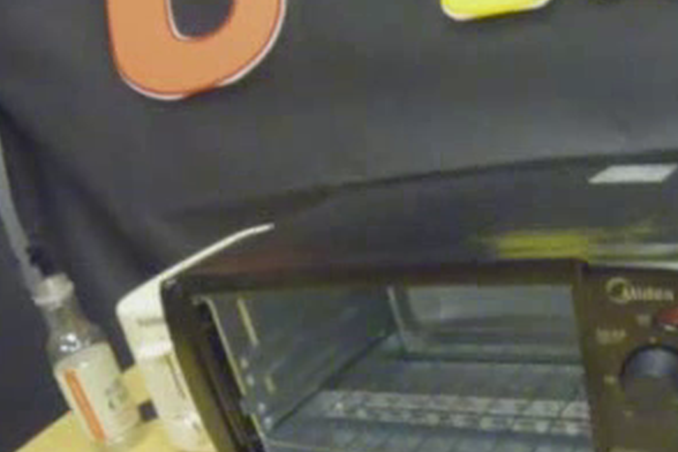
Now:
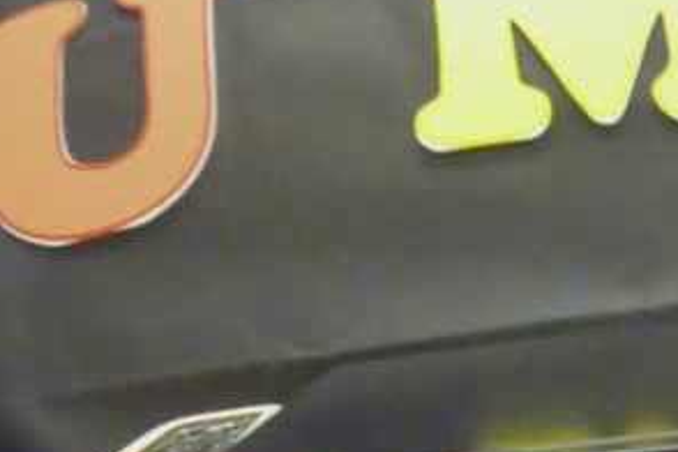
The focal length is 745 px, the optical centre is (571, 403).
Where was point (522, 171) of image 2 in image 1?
[537, 37]
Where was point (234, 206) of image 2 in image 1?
[305, 66]
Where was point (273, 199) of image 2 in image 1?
[334, 63]
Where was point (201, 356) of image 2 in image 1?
[281, 180]
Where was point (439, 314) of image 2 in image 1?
[461, 155]
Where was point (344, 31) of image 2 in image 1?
out of view
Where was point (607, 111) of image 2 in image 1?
out of view
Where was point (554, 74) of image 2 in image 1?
out of view
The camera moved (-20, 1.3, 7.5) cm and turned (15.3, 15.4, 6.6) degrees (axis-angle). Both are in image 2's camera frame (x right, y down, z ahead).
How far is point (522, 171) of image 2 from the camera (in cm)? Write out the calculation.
In image 1: (537, 37)
Lens distortion: too large to triangulate
Estimated depth ≈ 57.1 cm
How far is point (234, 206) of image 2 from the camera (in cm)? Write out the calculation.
In image 1: (305, 66)
Lens distortion: too large to triangulate
Estimated depth ≈ 55.5 cm
